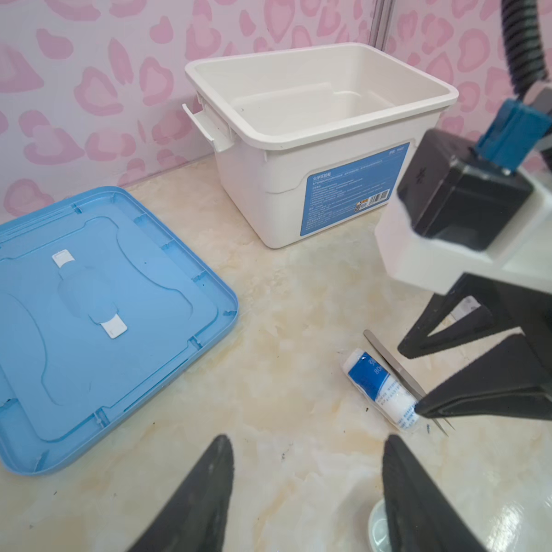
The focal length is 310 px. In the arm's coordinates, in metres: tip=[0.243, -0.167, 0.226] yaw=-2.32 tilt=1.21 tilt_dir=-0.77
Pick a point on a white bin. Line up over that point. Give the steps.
White bin: pixel (308, 131)
Spot straight below the gripper: (282, 533)
Gap right in the picture ≈ 0.012 m
Gap up in the picture ≈ 0.300 m
Picture right, in the arm's axes = (cos(yaw), sin(yaw)) = (cos(-2.32), sin(-2.32)) = (-0.681, -0.732)
Picture up, in the arm's axes = (-sin(yaw), cos(yaw)) = (0.732, -0.681)
Move = gap right · picture right + gap up · picture up = 0.012 · (-0.681, -0.732) + 0.300 · (0.732, -0.681) = (0.211, -0.213) m
New position = tip + move = (0.243, -0.167) + (0.211, -0.213) = (0.454, -0.380) m
Distance to move = √(0.211² + (-0.213)²) = 0.300 m
Lined up already (within 0.02 m)? 0.300 ≥ 0.02, so no
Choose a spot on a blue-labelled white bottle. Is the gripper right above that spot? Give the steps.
Blue-labelled white bottle: pixel (373, 380)
Spot straight below the gripper: (282, 533)
Gap right in the picture ≈ 0.087 m
Gap up in the picture ≈ 0.111 m
Picture right, in the arm's axes = (cos(yaw), sin(yaw)) = (cos(-2.32), sin(-2.32)) = (-0.681, -0.732)
Picture up, in the arm's axes = (-sin(yaw), cos(yaw)) = (0.732, -0.681)
Move = gap right · picture right + gap up · picture up = 0.087 · (-0.681, -0.732) + 0.111 · (0.732, -0.681) = (0.022, -0.139) m
New position = tip + move = (0.243, -0.167) + (0.022, -0.139) = (0.265, -0.306) m
Distance to move = √(0.022² + (-0.139)²) = 0.141 m
Lined up (within 0.02 m)? 0.141 ≥ 0.02, so no
